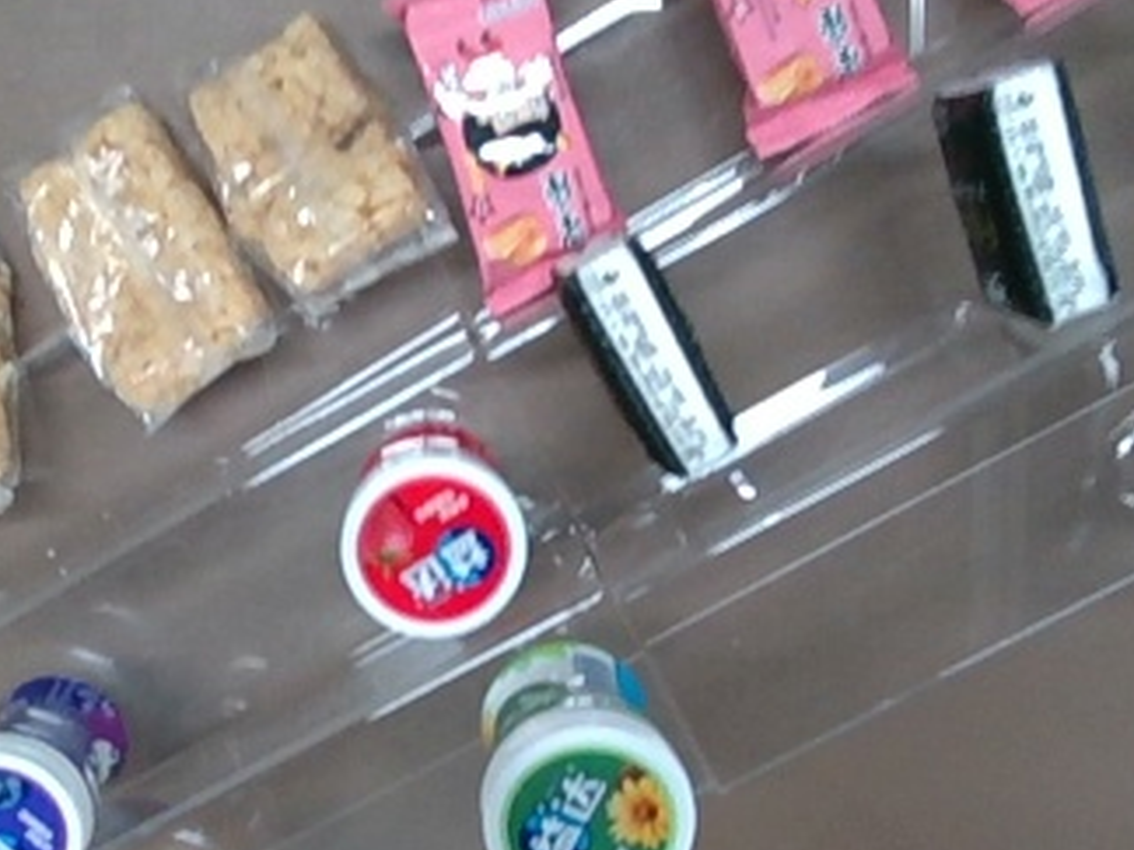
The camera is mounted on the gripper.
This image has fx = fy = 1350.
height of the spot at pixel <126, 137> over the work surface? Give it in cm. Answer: 2.7 cm.
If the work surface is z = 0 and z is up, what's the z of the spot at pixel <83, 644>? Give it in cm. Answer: 0.0 cm.
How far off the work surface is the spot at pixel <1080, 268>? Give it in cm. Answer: 14.0 cm.
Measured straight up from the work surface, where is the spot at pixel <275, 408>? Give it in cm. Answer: 0.0 cm.
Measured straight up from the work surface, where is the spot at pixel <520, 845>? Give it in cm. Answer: 23.0 cm.
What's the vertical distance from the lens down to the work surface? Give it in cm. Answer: 55.3 cm.
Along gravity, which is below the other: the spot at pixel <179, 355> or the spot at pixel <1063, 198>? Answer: The spot at pixel <179, 355>.
